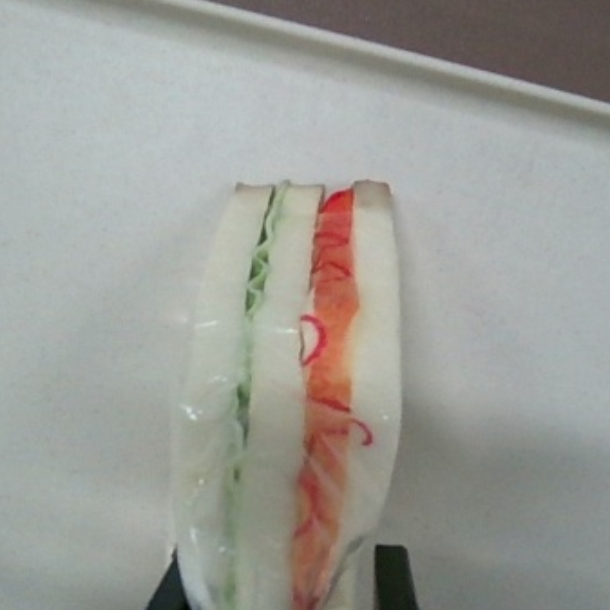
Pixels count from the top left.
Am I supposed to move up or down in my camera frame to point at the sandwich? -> Up.
